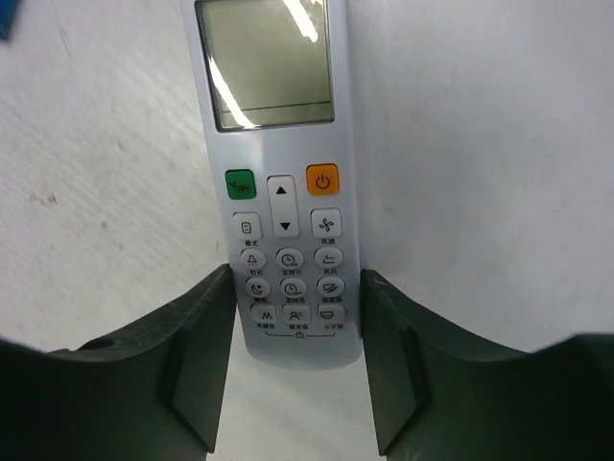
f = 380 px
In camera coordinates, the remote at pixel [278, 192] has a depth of 12.3 cm.
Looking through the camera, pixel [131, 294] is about 17.1 cm away.
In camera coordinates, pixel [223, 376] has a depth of 12.5 cm.
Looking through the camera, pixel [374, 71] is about 12.3 cm away.
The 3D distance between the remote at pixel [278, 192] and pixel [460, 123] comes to 6.6 cm.
